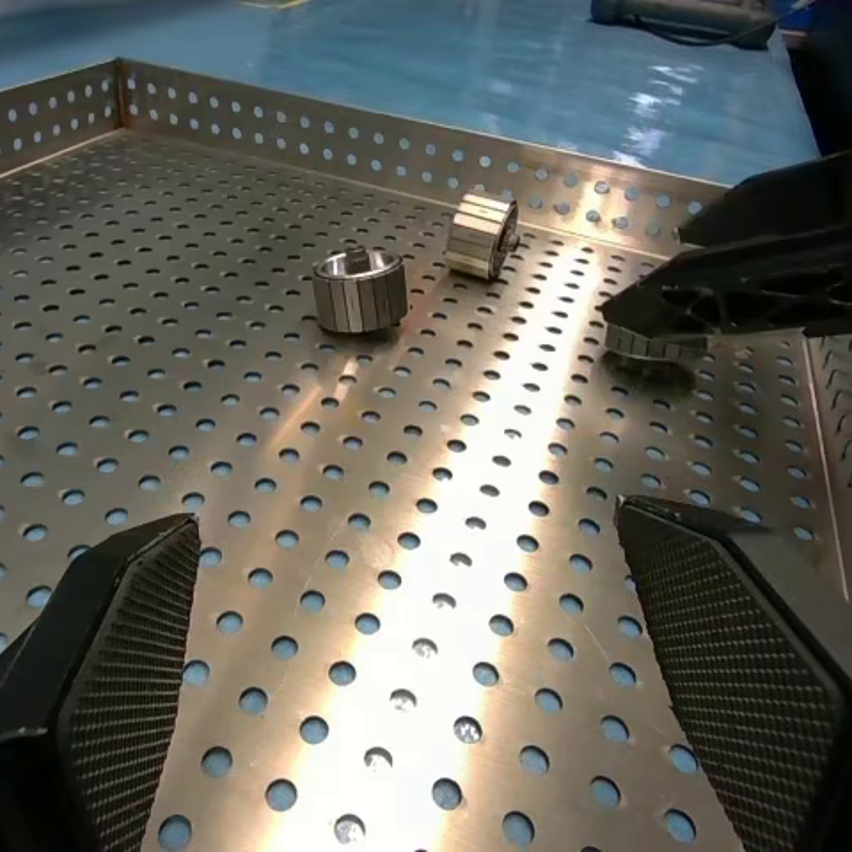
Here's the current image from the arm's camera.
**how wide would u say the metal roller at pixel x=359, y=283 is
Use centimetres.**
3.6

